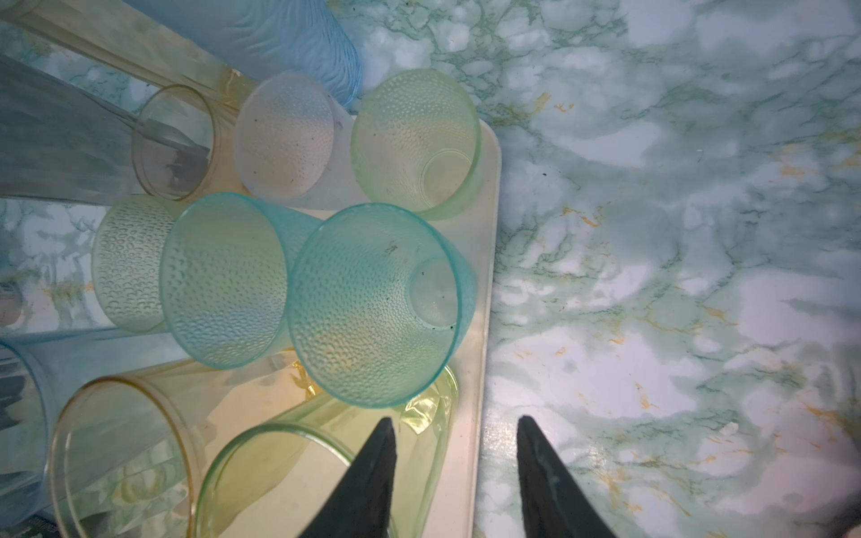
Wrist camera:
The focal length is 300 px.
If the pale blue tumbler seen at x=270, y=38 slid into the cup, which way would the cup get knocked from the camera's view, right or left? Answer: Right
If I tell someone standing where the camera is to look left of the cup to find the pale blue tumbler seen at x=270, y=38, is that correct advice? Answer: Yes
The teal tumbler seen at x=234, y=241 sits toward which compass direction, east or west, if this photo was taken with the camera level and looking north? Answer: West
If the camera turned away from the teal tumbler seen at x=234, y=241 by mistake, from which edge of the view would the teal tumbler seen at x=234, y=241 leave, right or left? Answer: Left
